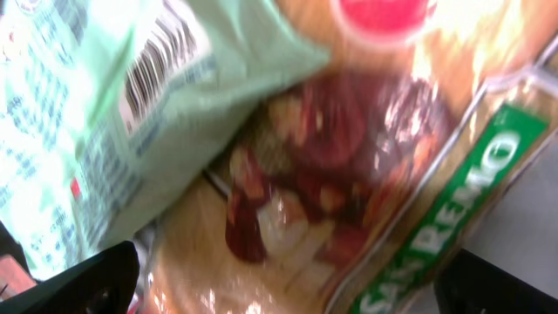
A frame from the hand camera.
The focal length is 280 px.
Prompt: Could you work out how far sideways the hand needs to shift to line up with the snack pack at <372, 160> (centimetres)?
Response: Right 2.0 cm.

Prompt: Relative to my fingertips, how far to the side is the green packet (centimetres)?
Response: Left 3.0 cm.

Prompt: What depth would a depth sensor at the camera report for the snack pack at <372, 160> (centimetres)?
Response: Around 6.0 cm.

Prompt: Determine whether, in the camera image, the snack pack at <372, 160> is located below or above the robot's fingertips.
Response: Above.

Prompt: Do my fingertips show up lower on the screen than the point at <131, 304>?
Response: No.

